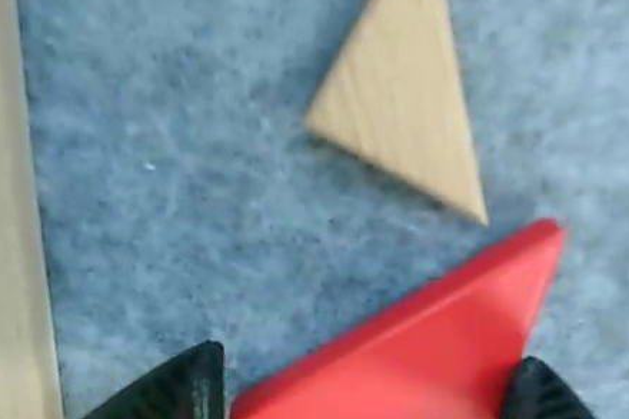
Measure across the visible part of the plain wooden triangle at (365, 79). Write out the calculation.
True size ~ 2.1 cm
Opposite edges: (317, 88), (456, 63)
Size in pixels = sqrt((456 - 317)**2 + (88 - 63)**2) = 141 px
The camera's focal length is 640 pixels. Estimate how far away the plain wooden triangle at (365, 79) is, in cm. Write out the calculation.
Depth = focal length * true size / size in pixels = 640 * 2.1 / 141 = 9.5 cm
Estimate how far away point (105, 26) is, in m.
0.11
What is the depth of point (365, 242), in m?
0.12
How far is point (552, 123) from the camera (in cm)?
11.0
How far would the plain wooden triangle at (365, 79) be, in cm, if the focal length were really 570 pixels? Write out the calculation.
Depth = focal length * true size / size in pixels = 570 * 2.1 / 141 = 8.5 cm
